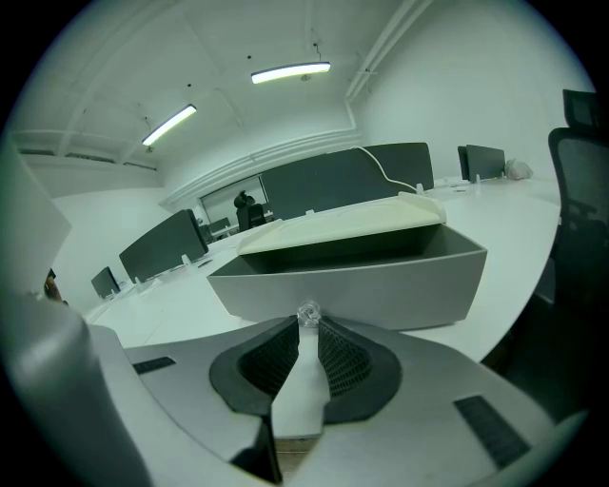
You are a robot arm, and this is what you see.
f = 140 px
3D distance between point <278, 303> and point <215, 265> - 17.0 in
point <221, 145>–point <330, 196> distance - 146.9 in
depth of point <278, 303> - 4.8 in
